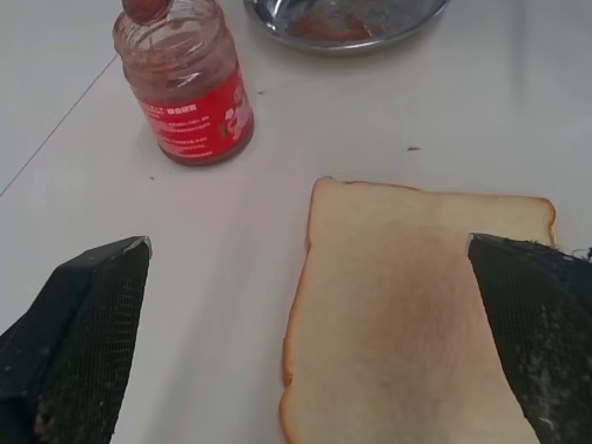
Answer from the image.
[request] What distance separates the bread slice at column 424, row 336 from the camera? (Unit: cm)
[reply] ~17.9 cm
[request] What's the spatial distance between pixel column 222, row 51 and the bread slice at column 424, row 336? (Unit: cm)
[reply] ~15.3 cm
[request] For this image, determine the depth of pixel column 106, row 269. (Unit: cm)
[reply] ~7.6 cm
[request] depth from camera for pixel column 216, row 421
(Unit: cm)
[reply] ~18.1 cm
